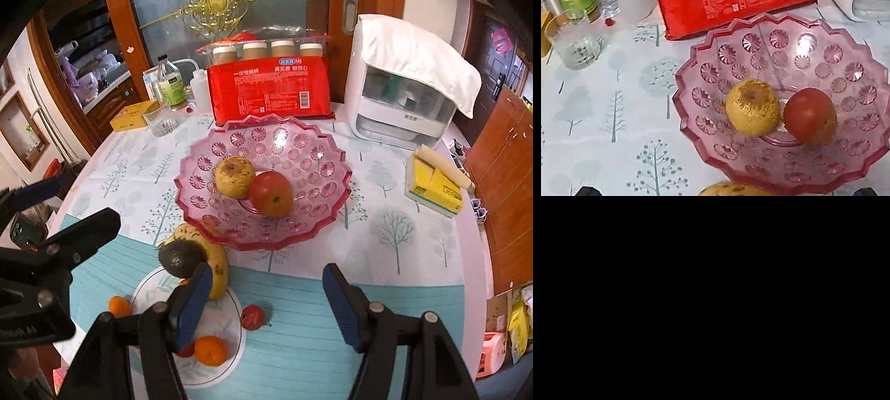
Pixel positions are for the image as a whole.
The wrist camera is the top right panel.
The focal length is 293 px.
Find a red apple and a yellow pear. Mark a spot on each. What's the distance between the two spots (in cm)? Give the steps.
Red apple: pixel (811, 115), depth ≈ 32.8 cm
Yellow pear: pixel (753, 107), depth ≈ 33.6 cm
Offset in the image plane ≈ 6.8 cm
Depth offset = 33.6 - 32.8 = 0.8 cm
Distance = √(offset in the image plane² + depth offset²) = √(6.8² + 0.8²) = 6.8 cm
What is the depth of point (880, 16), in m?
0.505
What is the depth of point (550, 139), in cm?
39.9
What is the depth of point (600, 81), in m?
0.463
